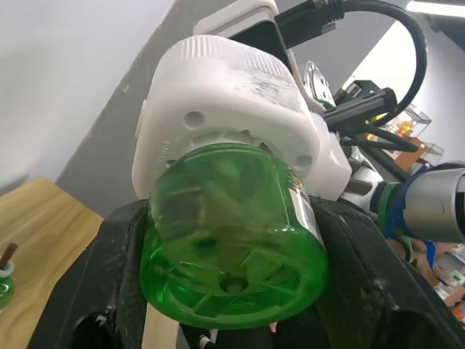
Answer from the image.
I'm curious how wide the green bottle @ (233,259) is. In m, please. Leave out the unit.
0.037

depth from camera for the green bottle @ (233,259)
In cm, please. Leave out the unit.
7.2

